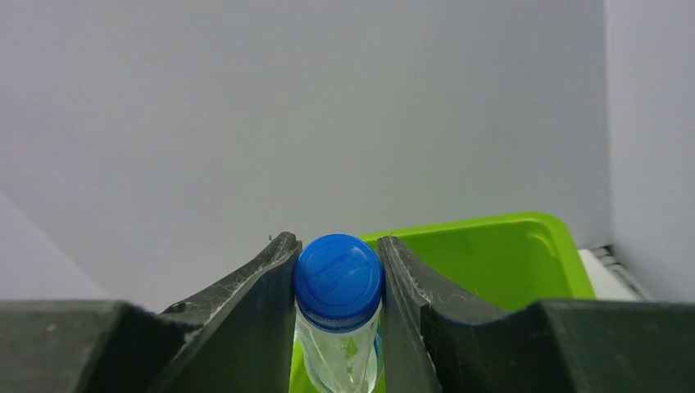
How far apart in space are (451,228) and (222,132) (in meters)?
0.469

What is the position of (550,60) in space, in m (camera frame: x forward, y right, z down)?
(0.625, 0.365, -0.241)

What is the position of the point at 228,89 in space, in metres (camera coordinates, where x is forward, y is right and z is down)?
(0.650, -0.214, -0.195)

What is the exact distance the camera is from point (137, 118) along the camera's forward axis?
2.216 ft

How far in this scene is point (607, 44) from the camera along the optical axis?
61.3 centimetres

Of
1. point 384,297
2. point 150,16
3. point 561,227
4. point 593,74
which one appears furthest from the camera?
point 593,74

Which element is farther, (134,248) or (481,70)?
(134,248)

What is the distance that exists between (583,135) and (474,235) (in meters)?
0.416

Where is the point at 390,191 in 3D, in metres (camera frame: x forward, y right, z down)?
(0.757, 0.097, -0.009)

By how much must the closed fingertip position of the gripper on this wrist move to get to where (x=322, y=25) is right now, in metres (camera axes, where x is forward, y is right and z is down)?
(0.446, -0.035, -0.305)

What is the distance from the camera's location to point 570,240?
1.229ft

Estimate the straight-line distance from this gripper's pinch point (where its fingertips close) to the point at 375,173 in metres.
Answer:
0.595

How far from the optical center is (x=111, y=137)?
69.5 centimetres

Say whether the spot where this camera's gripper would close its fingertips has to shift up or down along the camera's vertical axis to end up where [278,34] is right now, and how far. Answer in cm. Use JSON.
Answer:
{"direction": "up", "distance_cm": 29.3}

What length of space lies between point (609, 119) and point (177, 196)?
88.9 cm

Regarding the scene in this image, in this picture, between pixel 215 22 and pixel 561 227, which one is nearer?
pixel 561 227

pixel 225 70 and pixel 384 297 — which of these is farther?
pixel 225 70

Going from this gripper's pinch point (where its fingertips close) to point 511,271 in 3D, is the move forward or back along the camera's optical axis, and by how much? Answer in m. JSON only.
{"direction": "forward", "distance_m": 0.326}

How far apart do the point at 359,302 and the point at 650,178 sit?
742 mm

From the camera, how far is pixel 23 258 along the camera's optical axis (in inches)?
28.90

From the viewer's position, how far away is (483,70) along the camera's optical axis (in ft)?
2.081

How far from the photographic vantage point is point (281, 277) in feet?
0.336

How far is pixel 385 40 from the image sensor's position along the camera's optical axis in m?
0.608

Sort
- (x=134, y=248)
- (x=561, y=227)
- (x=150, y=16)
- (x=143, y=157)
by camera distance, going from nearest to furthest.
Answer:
(x=561, y=227)
(x=150, y=16)
(x=143, y=157)
(x=134, y=248)

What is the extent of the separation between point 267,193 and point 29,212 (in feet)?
1.770

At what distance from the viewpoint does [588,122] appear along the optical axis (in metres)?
0.682
